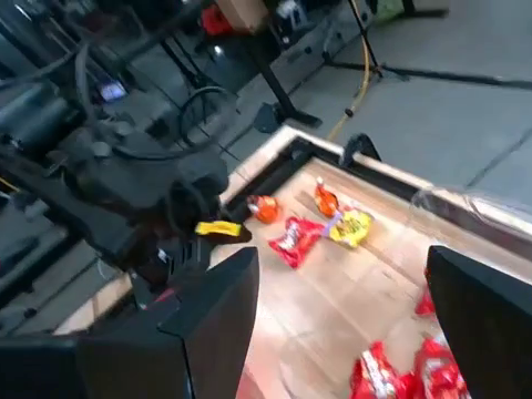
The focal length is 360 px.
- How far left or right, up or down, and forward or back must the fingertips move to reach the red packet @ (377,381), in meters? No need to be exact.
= right 0.05, down 0.22 and forward 0.16
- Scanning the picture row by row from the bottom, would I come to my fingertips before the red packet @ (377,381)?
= no
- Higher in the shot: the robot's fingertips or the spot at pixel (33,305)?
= the robot's fingertips
